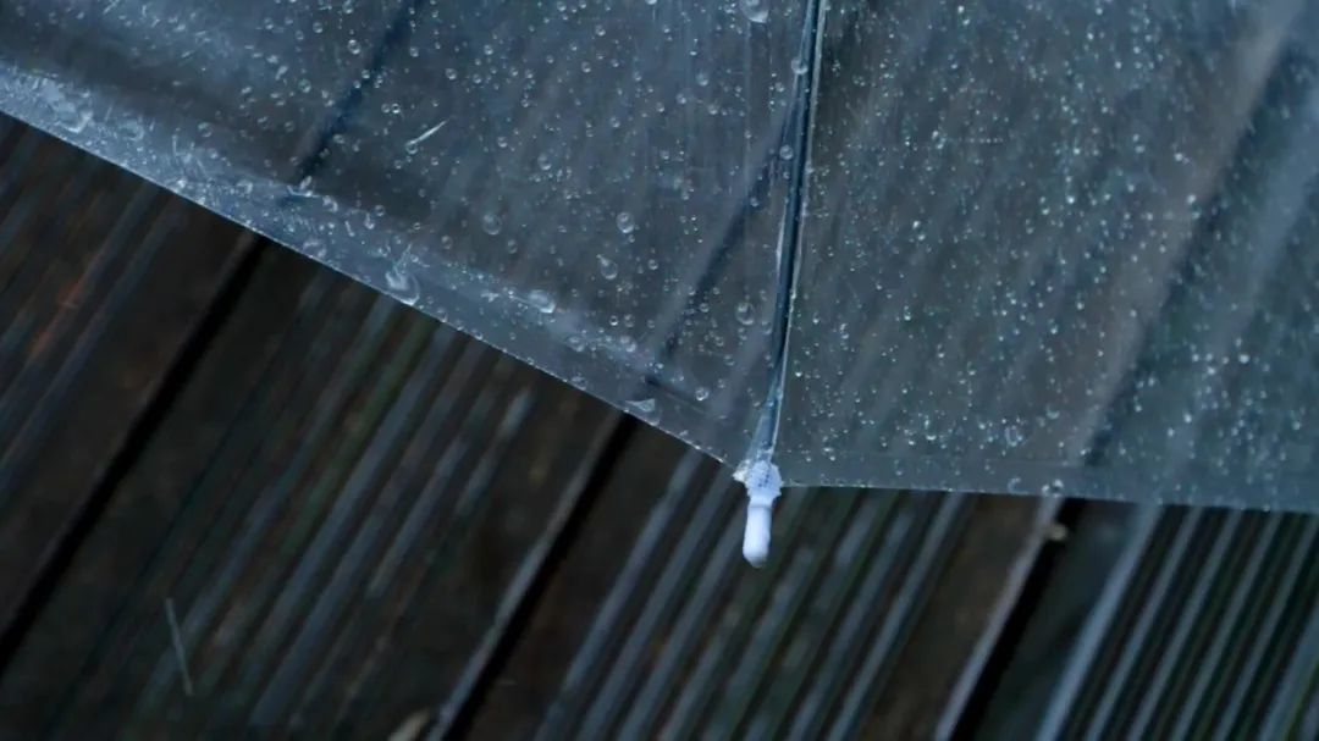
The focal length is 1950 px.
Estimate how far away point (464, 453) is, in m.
0.461
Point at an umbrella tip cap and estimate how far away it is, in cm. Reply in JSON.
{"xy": [759, 508], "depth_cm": 38.6}
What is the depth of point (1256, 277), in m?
0.423
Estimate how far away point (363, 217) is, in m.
0.389
